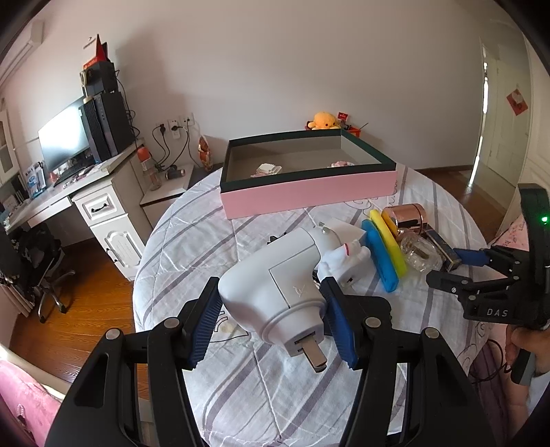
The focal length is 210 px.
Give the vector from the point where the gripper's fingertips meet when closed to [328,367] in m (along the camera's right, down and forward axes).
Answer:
(0.047, 0.077, 0.006)

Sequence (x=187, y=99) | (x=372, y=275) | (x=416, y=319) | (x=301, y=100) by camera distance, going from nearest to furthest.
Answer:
(x=416, y=319)
(x=372, y=275)
(x=187, y=99)
(x=301, y=100)

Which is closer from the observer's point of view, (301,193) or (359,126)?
(301,193)

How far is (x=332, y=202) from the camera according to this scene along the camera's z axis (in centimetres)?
31.6

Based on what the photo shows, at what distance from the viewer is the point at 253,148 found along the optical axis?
0.476m

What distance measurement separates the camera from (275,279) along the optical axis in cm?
9.5

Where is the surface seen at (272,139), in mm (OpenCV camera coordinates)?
(6, -204, 470)

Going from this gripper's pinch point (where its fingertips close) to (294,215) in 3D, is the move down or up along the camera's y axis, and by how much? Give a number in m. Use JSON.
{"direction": "up", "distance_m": 0.051}

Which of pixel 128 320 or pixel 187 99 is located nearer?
pixel 128 320

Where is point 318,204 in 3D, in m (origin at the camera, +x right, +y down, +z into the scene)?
(0.074, -0.034, 0.316)

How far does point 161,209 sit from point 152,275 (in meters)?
0.968

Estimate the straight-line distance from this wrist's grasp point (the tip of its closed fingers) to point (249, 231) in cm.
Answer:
16.0

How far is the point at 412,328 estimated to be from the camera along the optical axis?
147mm

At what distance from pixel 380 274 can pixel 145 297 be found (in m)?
0.265

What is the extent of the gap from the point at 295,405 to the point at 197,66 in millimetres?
1466

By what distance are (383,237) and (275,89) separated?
1.296 metres

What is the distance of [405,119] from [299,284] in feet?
6.600

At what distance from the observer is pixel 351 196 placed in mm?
313

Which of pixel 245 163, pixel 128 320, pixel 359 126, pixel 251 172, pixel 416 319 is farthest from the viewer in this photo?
pixel 359 126

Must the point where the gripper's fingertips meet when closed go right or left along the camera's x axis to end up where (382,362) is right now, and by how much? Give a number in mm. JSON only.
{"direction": "right", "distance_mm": 36}

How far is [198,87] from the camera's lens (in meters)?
1.044

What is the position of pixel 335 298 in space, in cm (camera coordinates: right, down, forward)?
(3.0, 3.3, 9.1)

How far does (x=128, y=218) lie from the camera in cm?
88.7

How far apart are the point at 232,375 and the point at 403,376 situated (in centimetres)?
14.3

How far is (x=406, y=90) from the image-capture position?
124.3 centimetres

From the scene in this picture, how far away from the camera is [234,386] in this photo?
0.133 meters
